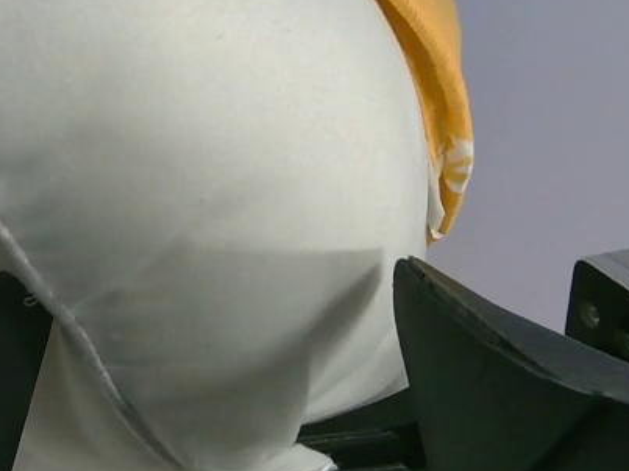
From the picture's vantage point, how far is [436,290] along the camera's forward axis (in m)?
0.12

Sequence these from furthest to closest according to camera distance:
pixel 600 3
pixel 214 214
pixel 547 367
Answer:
1. pixel 600 3
2. pixel 214 214
3. pixel 547 367

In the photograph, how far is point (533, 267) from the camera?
0.81 metres

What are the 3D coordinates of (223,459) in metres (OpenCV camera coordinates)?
(-0.023, 0.056, 0.156)

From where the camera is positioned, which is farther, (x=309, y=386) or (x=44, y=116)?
(x=309, y=386)

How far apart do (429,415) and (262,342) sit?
0.04 metres

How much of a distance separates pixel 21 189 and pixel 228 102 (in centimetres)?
4.4

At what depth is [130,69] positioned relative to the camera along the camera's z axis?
0.367ft

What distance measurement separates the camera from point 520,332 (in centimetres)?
9.9

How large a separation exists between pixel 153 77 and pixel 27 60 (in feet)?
0.08

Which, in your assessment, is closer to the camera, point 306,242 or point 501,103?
point 306,242

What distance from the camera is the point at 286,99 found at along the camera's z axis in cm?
13.2

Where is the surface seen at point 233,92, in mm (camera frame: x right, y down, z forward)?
(-17, -29, 124)

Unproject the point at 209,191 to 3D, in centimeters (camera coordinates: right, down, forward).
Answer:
(-2.2, -0.9, 12.4)

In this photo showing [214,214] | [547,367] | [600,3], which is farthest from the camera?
[600,3]

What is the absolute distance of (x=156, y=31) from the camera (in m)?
0.11

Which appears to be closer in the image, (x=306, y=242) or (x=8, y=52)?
(x=8, y=52)

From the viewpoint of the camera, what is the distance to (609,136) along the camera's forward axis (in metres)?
0.77

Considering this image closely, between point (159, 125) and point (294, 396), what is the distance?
75mm

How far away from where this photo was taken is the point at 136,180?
11.7 cm

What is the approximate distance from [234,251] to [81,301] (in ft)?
0.11

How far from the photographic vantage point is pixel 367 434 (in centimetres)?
21.8

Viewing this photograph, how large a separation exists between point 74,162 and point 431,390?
0.08 meters
